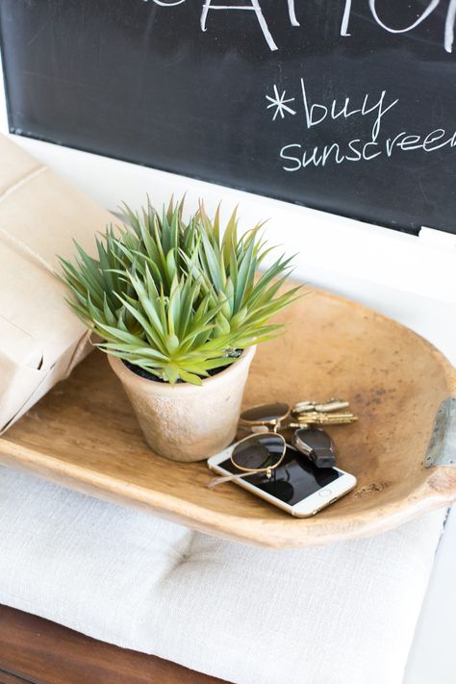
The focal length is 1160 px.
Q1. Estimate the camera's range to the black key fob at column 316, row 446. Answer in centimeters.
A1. Around 108.3 cm.

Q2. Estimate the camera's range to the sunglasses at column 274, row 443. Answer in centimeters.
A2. Around 108.4 cm.

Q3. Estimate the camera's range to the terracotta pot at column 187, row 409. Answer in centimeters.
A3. Around 104.7 cm.

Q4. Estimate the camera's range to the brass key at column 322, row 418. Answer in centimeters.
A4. Around 112.0 cm.

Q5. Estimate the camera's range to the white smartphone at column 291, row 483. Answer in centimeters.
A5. Around 105.0 cm.

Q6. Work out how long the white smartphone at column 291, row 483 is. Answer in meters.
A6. Around 0.128 m.

